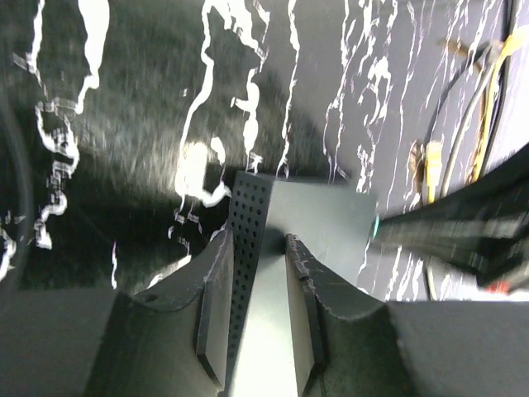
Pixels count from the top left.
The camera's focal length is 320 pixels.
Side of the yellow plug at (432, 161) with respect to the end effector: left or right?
right

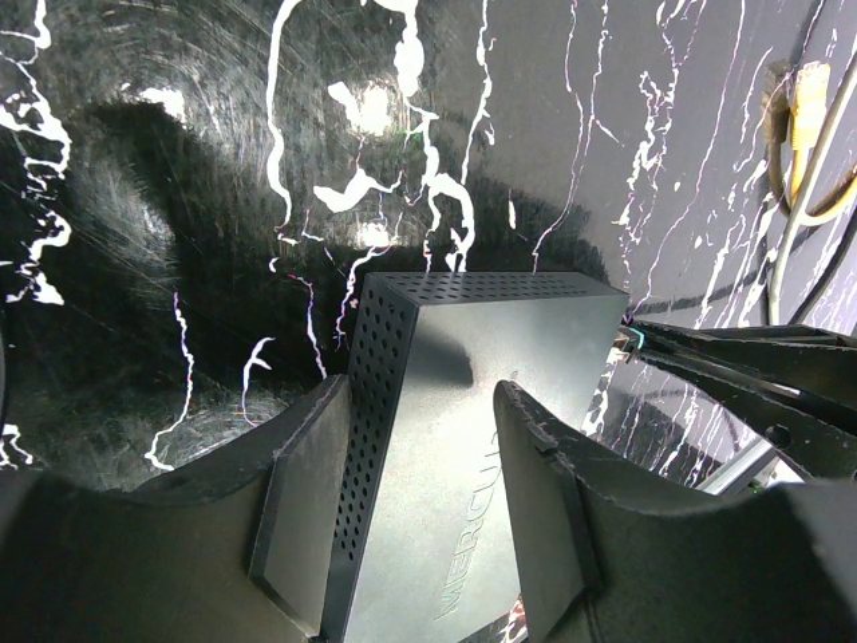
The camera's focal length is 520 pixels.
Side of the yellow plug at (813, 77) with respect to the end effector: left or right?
right

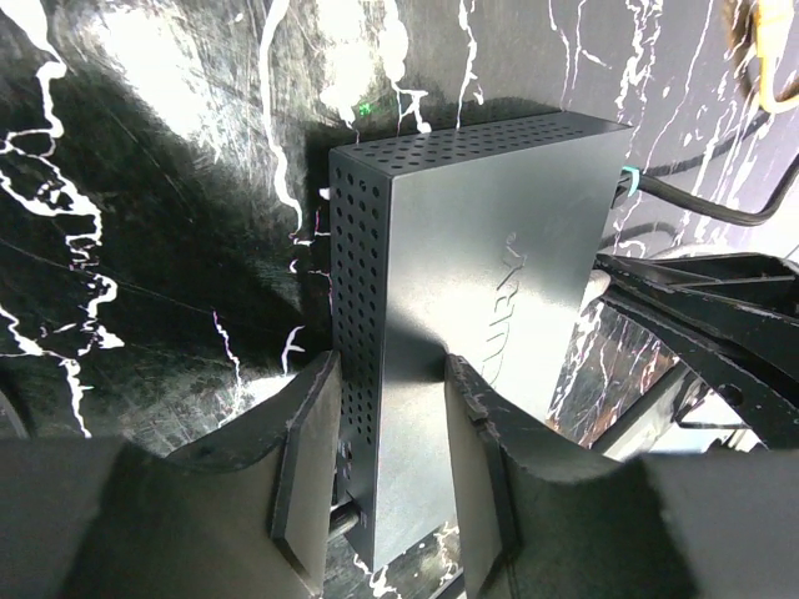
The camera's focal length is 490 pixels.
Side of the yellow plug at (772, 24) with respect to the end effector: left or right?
right

